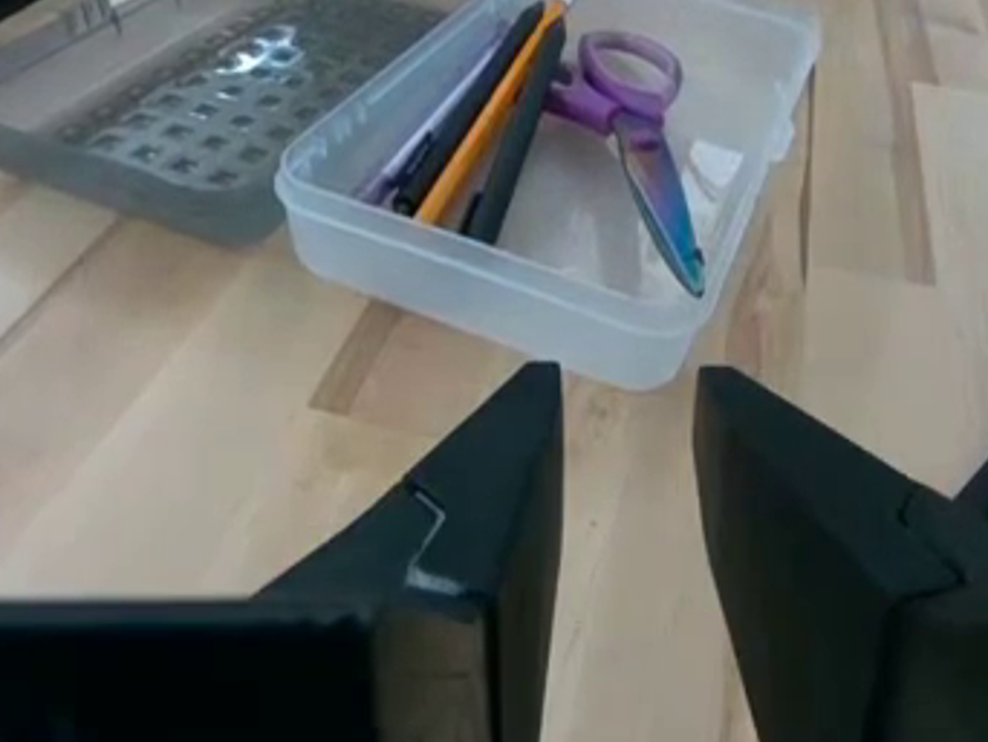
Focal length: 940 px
Determine the axial distance between the fingertips and the orange pencil. Use centimeters. Number only. Answer: 22.8
In the direction the gripper is pointing, how far off is the supply box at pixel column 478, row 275? Use centimeters. Number only. Answer: 13.6
How much left-right adjustment before the fingers are lined up with the orange pencil? Use centimeters. Number only. Positive means left. Answer: +3.5
Which side of the fingers is the supply box on, and how far over? Use centimeters. Number only. Count left as positive. Answer: +2.9
